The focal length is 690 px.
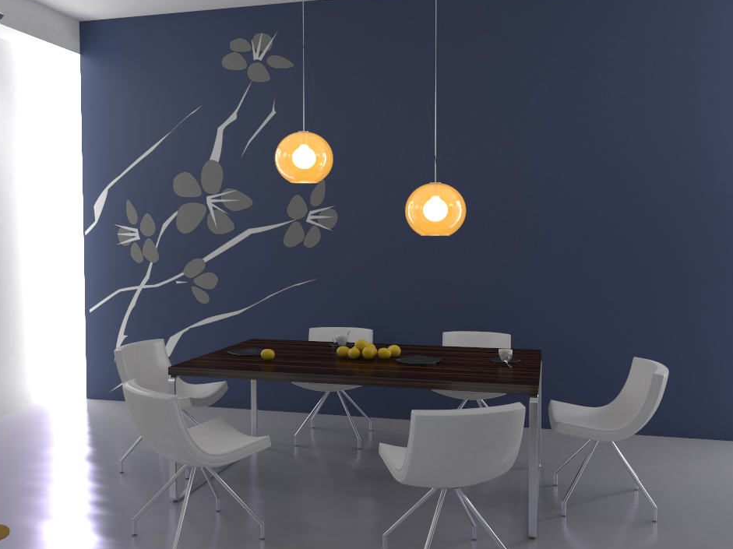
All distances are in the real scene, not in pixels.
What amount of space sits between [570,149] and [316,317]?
8.14 feet

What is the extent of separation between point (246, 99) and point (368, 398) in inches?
109

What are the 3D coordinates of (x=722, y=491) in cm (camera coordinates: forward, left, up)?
(410, -212, -129)

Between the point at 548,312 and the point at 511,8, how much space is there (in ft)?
7.85

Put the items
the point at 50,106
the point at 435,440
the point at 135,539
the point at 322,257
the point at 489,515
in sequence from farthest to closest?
1. the point at 50,106
2. the point at 322,257
3. the point at 489,515
4. the point at 135,539
5. the point at 435,440

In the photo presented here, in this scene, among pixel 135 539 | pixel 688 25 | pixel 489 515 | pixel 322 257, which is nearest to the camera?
pixel 135 539

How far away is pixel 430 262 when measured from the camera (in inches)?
222

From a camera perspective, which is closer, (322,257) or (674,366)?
(674,366)

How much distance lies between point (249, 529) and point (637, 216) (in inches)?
140

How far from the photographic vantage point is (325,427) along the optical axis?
5542 mm

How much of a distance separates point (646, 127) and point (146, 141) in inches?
166

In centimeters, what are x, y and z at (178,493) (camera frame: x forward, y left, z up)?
(413, 111, -130)

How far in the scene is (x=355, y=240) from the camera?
19.0ft

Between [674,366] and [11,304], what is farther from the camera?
[11,304]

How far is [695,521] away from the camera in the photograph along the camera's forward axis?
367 centimetres

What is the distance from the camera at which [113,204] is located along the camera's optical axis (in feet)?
20.9

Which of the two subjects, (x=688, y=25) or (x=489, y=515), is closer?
(x=489, y=515)

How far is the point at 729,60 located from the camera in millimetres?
4970

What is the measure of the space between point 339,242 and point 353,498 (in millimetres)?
2389

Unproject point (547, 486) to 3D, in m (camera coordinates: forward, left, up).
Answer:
(4.21, -1.10, -1.29)

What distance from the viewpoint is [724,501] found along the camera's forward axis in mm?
3953

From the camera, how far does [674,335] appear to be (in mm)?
5168

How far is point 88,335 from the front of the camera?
6.51m
